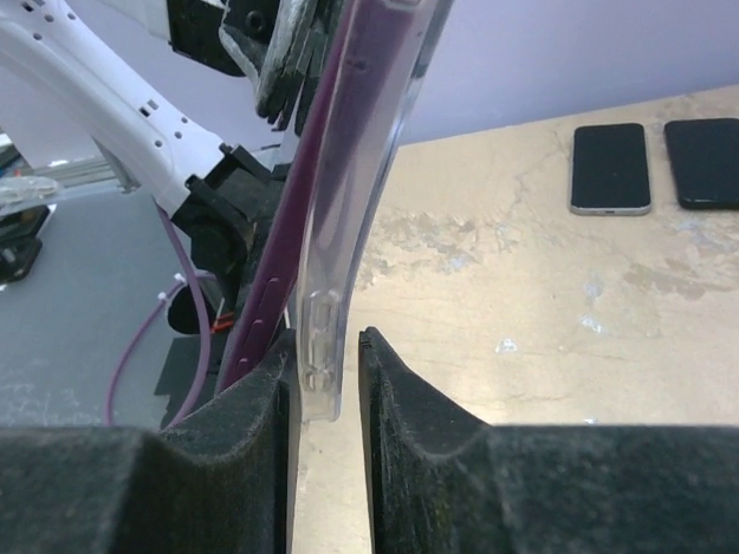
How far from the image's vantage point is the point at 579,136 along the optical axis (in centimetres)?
58.9

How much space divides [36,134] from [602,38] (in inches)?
37.02

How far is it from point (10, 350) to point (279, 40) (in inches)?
23.10

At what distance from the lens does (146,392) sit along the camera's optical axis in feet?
1.494

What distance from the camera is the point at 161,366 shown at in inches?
18.64

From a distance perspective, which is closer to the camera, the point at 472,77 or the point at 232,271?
the point at 232,271

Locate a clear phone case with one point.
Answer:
[347,228]

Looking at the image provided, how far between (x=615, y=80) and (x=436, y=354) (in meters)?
0.439

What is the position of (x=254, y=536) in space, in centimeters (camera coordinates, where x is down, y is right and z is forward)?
(3.4, -1.5, 6.6)

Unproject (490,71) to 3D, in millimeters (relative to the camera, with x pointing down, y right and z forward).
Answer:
(-251, 146, 638)

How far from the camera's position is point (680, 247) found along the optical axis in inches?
17.98

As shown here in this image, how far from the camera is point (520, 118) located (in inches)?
26.73

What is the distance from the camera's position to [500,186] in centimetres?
57.2

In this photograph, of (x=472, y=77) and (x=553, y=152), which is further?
(x=472, y=77)

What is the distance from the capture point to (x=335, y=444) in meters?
0.390

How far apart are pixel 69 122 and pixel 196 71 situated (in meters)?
0.378

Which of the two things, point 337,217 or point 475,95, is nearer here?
point 337,217

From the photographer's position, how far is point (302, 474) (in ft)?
1.241
